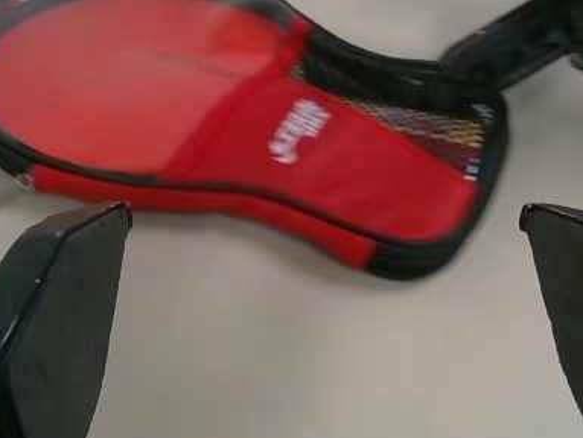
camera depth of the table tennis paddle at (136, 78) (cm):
28.4
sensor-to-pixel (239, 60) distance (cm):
29.3
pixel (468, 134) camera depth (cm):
25.9
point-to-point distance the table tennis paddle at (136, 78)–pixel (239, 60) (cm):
5.1
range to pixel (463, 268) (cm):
24.6
